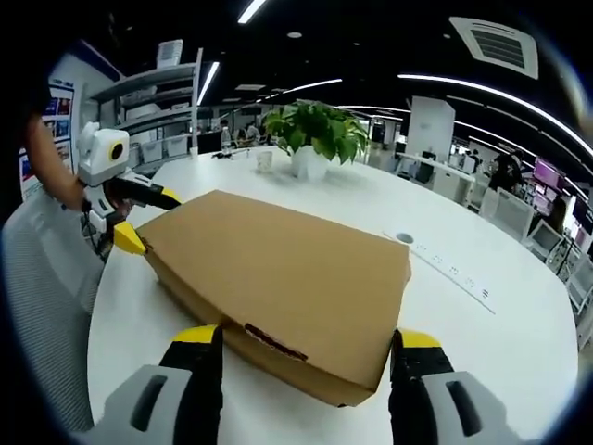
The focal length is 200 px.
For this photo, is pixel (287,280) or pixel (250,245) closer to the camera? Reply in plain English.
Pretty sure it's pixel (287,280).
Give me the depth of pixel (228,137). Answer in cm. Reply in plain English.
Around 112 centimetres.
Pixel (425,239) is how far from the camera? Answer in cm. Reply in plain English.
The depth is 39 centimetres.
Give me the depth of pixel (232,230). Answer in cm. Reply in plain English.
It's 18 centimetres away.
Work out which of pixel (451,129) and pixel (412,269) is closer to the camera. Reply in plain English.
It's pixel (412,269).
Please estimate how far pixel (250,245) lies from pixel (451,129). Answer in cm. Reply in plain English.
That's roughly 607 centimetres.
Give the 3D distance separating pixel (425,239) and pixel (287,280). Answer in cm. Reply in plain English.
Best guess: 39 centimetres.
